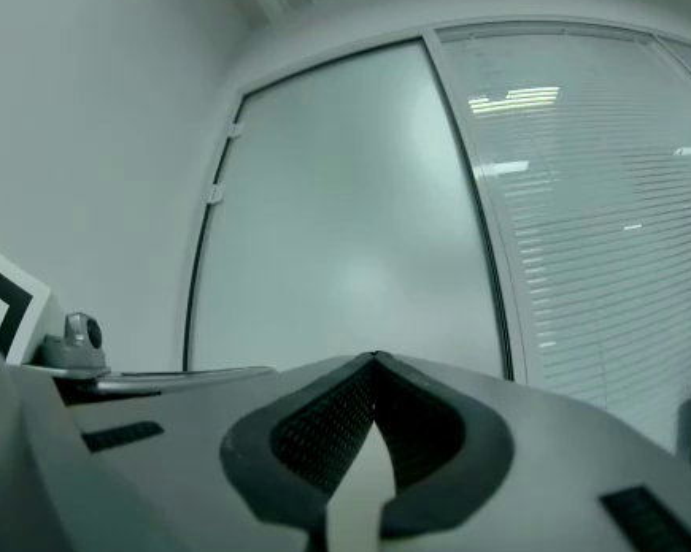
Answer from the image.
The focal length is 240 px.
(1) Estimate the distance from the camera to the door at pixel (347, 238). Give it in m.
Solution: 0.587
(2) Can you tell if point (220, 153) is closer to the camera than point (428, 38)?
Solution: No.
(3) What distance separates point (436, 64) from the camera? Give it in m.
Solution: 0.568
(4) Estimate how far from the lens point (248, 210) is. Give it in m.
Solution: 0.747
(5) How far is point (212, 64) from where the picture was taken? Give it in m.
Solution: 1.002
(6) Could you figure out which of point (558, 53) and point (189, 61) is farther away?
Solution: point (189, 61)
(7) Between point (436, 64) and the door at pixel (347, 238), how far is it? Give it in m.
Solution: 0.672
